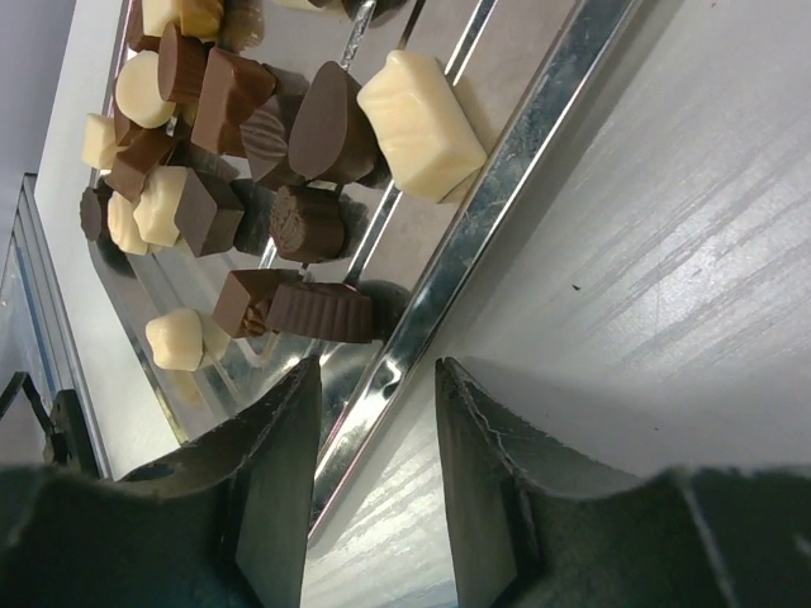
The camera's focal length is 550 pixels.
### Please check if the fingers are aligned to the metal tray @ (521, 50) within 40mm. (yes/no)
no

### distance from fingertips to the chocolate @ (331, 145)?
64mm

### Tell me whether the jaws would still fall short of the metal tray @ (521, 50) once pushed 30mm along their axis. (yes/no)
yes

